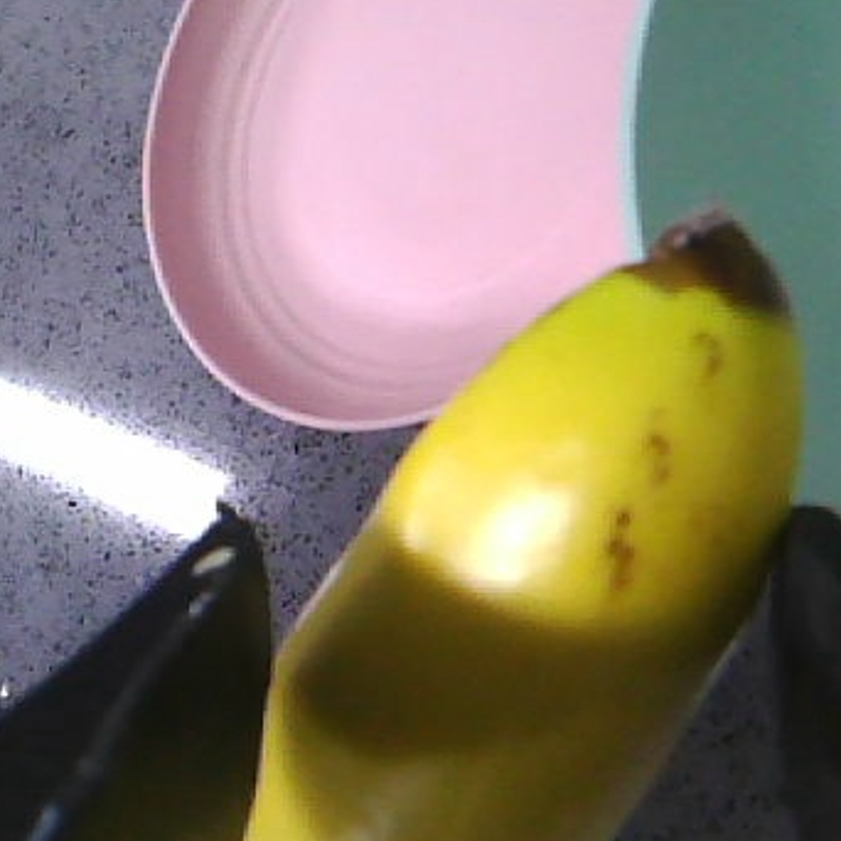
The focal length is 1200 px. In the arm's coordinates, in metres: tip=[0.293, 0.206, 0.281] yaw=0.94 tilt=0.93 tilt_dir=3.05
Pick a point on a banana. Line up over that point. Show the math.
Banana: at (493, 672)
Spot straight below the gripper: (513, 599)
Error right in the picture ≈ 0.005 m
Error up in the picture ≈ -0.007 m
Picture right, in the arm's axes = (cos(yaw), sin(yaw)) = (cos(0.94), sin(0.94)) = (0.590, 0.808)
Picture up, in the arm's axes = (-sin(yaw), cos(yaw)) = (-0.808, 0.590)
Move = error right × picture right + error up × picture up = 0.005 × (0.590, 0.808) + (-0.007) × (-0.808, 0.590) = (0.009, 0.000) m
New position = tip + move = (0.293, 0.206) + (0.009, 0.000) = (0.302, 0.206) m
Length of the move = √(0.009² + 0.000²) = 0.009 m
Lined up already (within 0.02 m)? 0.009 < 0.02, so yes
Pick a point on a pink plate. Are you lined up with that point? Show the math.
Pink plate: at (384, 131)
Spot straight below the gripper: (513, 599)
Error right in the picture ≈ -0.135 m
Error up in the picture ≈ 0.161 m
Picture right, in the arm's axes = (cos(yaw), sin(yaw)) = (cos(0.94), sin(0.94)) = (0.590, 0.808)
Picture up, in the arm's axes = (-sin(yaw), cos(yaw)) = (-0.808, 0.590)
Move = error right × picture right + error up × picture up = -0.135 × (0.590, 0.808) + 0.161 × (-0.808, 0.590) = (-0.210, -0.014) m
New position = tip + move = (0.293, 0.206) + (-0.210, -0.014) = (0.083, 0.192) m
Length of the move = √((-0.210)² + (-0.014)²) = 0.210 m
Lined up (within 0.02 m)? 0.210 ≥ 0.02, so no
